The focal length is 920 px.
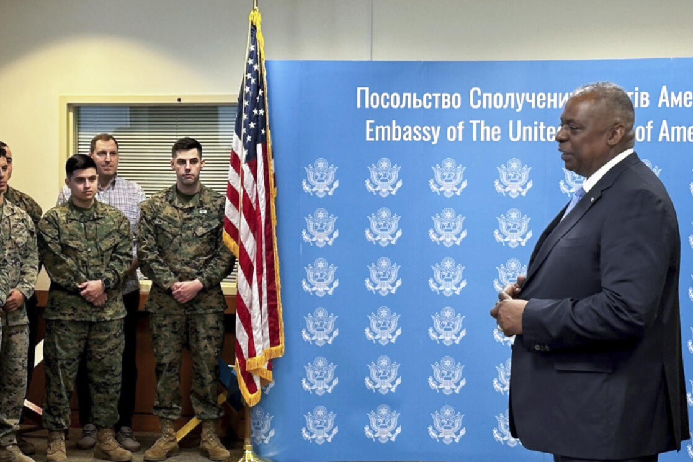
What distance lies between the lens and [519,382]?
225 centimetres

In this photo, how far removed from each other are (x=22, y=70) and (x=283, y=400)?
3.12 m

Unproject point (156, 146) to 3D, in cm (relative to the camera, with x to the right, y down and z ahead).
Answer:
(-128, -57, 617)

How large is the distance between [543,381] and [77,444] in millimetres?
3711

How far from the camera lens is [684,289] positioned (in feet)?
14.4

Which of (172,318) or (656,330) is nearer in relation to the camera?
(656,330)

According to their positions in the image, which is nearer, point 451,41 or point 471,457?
point 471,457

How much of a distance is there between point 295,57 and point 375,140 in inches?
56.3

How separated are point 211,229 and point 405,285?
3.62 feet

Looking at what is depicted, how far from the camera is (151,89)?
6054 millimetres

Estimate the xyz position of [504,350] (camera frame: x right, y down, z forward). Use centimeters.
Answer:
(80, 60, 462)

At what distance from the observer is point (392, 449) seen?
4.70 m

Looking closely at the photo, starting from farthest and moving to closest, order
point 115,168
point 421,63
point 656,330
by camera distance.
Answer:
point 115,168 > point 421,63 > point 656,330

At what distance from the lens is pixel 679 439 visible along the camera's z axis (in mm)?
2208

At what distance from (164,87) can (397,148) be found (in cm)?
207

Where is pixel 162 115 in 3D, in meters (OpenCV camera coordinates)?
(-1.23, -0.78, 6.14)

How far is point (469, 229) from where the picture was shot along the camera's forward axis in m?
4.65

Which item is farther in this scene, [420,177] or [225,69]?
[225,69]

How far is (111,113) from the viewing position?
20.3ft

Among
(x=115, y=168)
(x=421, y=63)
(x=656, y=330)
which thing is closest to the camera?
(x=656, y=330)

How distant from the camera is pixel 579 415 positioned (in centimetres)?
214

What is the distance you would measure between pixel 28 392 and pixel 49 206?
4.03 feet

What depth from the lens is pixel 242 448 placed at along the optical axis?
518 centimetres
